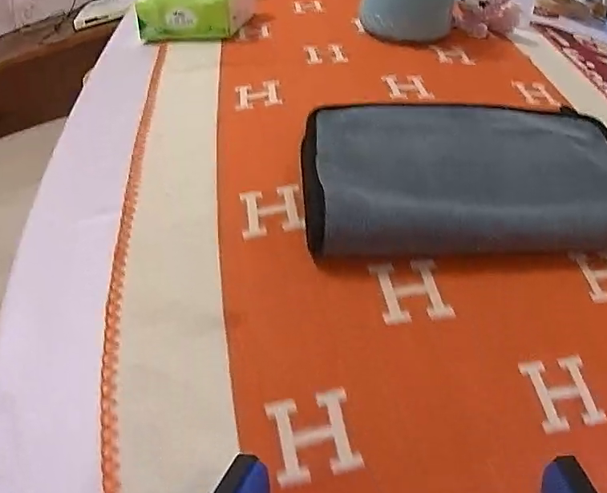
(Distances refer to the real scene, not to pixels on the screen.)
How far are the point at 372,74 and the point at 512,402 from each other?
38.2 centimetres

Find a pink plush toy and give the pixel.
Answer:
(487, 5)

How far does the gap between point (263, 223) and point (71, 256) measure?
15.1 cm

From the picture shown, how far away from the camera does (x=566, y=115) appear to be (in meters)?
0.44

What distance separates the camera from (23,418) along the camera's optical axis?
26.3cm

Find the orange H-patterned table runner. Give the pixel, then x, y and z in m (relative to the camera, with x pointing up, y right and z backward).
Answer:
(403, 373), at (-0.073, 0.057, -0.271)

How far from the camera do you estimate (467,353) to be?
0.909 feet

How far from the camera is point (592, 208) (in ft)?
1.10

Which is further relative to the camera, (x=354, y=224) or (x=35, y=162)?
(x=35, y=162)

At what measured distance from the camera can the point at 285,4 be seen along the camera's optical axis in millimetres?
681

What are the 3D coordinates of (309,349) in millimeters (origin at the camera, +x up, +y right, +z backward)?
(-60, 3, -285)

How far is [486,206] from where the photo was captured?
33.8 centimetres

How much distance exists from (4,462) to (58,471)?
0.04 m

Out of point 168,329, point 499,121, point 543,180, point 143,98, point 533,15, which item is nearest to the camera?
point 168,329

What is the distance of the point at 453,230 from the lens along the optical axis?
0.32 meters

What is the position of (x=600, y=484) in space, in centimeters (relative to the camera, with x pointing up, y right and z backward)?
(-12.9, 16.2, -21.3)

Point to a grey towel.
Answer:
(483, 181)

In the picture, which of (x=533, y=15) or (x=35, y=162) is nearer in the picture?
(x=533, y=15)

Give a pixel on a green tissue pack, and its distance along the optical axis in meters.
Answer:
(199, 9), 0.567 meters

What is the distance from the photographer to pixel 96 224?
0.37m
